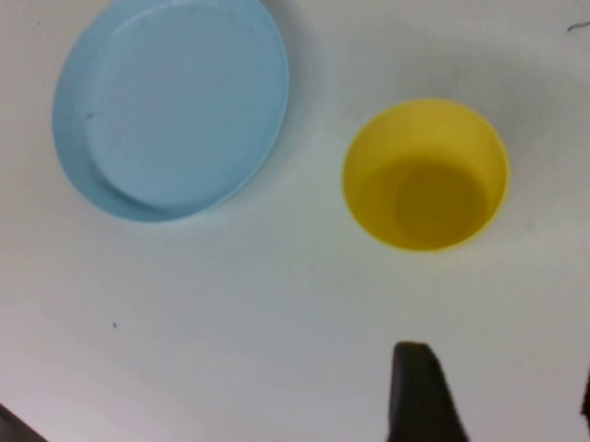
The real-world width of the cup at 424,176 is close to 8.8 cm.
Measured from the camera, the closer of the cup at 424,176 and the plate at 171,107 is the cup.
